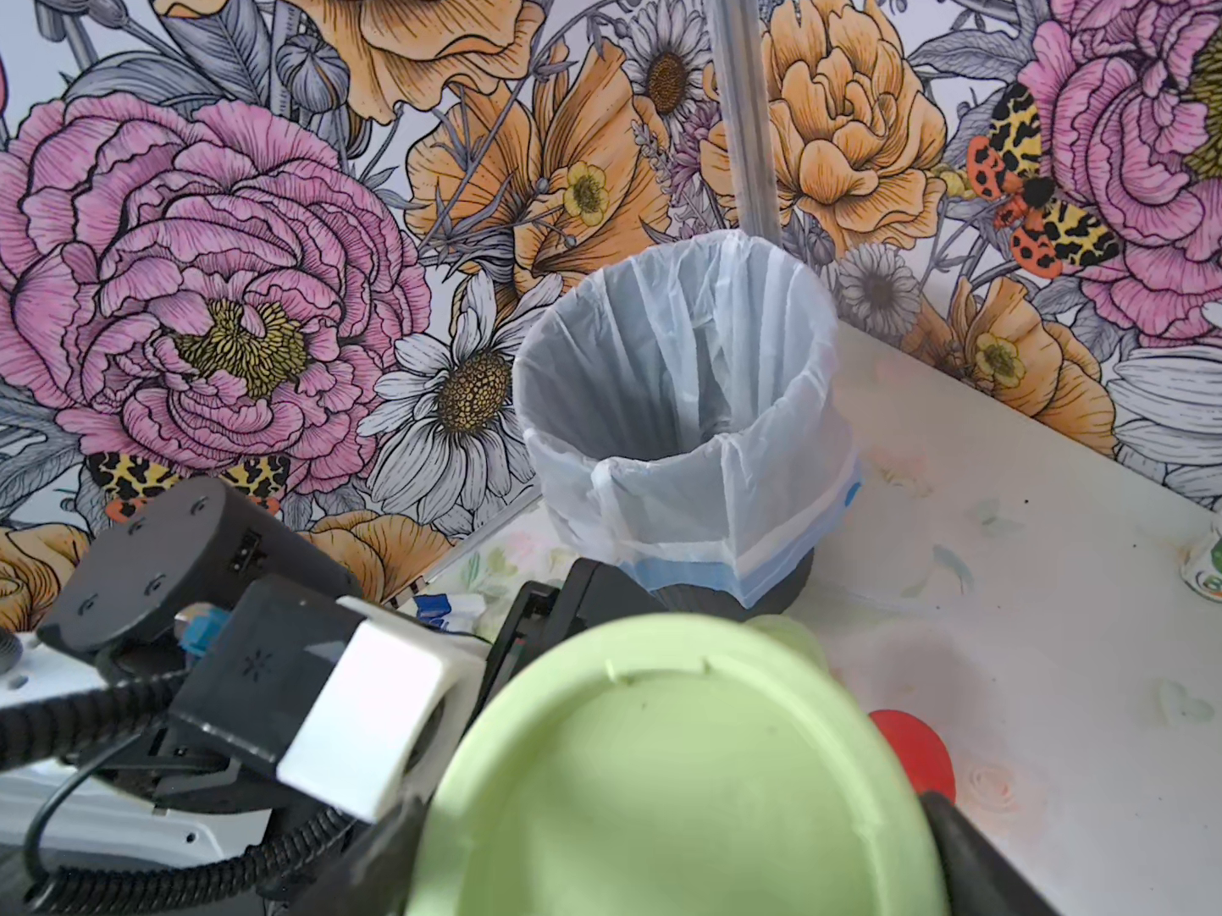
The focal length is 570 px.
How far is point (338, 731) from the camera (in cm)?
10.5
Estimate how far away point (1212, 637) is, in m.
0.458
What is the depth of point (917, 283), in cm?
64.7
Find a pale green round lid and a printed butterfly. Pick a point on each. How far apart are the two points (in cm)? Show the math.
Pale green round lid: at (679, 822), depth ≈ 8.2 cm
Printed butterfly: at (1058, 236), depth ≈ 49.5 cm
Offset in the image plane ≈ 42.3 cm
Depth offset = 49.5 - 8.2 = 41.3 cm
Total distance = √(offset in the image plane² + depth offset²) = √(42.3² + 41.3²) = 59.1 cm
